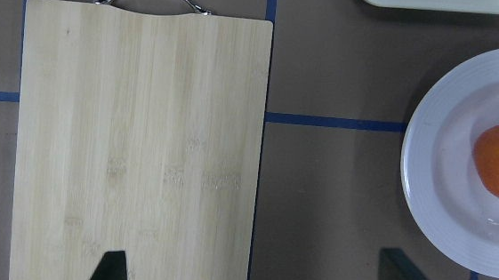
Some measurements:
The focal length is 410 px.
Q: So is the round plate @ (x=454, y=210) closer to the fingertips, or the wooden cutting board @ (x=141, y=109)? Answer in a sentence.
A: It's the wooden cutting board.
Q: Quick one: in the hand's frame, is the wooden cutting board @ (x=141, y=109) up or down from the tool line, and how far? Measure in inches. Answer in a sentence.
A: Go 1.4 inches up.
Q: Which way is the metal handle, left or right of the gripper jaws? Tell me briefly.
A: Left.
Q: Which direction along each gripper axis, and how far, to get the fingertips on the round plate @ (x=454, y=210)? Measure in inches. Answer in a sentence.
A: Go 8.7 inches right, 2.5 inches down and 9.3 inches forward.
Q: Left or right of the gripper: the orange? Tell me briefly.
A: Right.
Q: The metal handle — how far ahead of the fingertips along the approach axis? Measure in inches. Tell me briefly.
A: The metal handle: 10.1 inches.
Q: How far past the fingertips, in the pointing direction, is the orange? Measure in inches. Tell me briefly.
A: 9.3 inches from the fingertips.
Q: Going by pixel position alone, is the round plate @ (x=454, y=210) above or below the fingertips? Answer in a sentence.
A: In the photo, the round plate @ (x=454, y=210) is above the fingertips.
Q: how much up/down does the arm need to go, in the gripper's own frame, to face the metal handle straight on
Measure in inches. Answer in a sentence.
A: Move 5.6 inches up.
